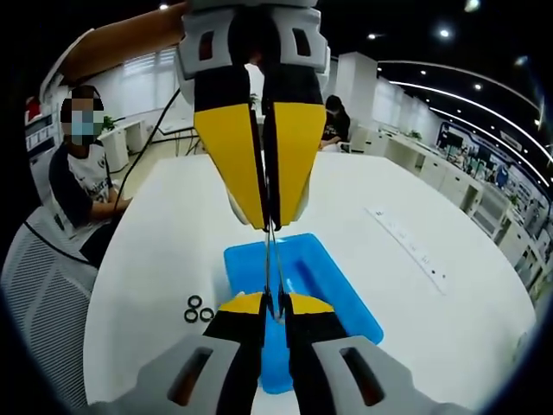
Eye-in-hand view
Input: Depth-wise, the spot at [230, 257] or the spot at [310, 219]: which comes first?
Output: The spot at [230, 257]
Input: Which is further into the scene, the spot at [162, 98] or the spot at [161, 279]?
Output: The spot at [162, 98]
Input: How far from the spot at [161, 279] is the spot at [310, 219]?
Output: 28.9 cm
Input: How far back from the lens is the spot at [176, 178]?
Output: 46.5 cm
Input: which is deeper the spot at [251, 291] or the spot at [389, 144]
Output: The spot at [389, 144]
